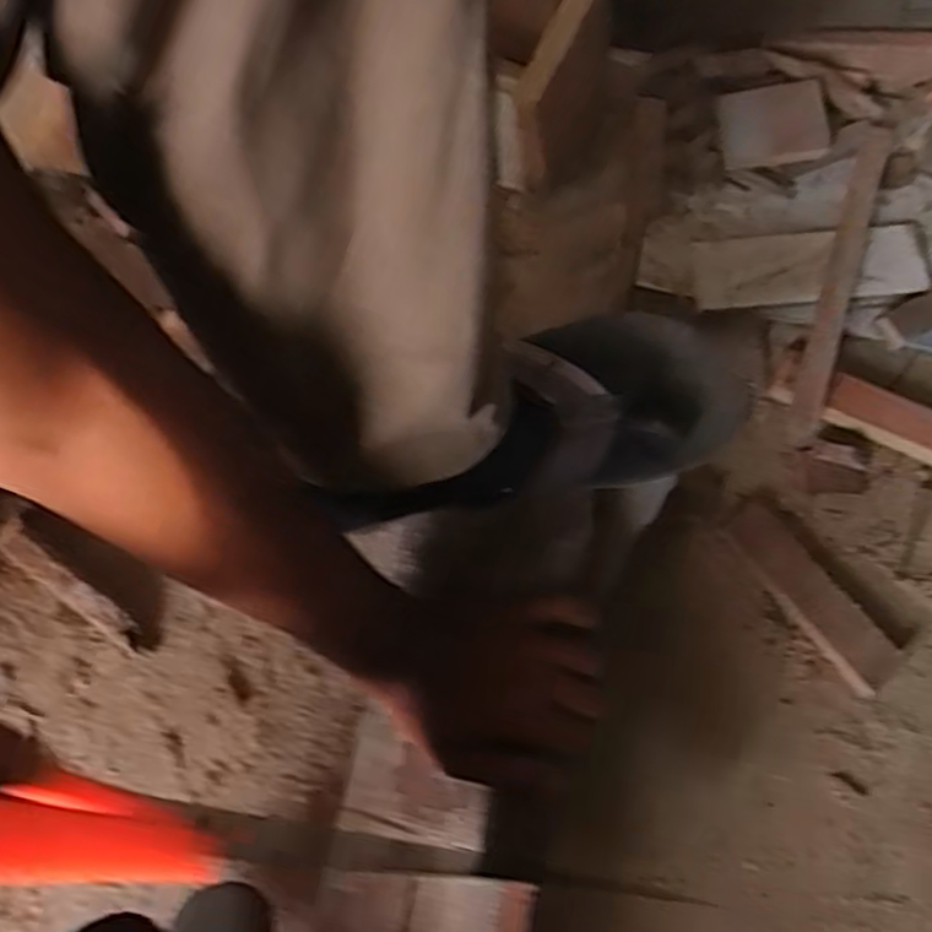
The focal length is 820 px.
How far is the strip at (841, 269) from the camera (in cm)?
64.0
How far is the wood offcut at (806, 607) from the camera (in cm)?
58.2
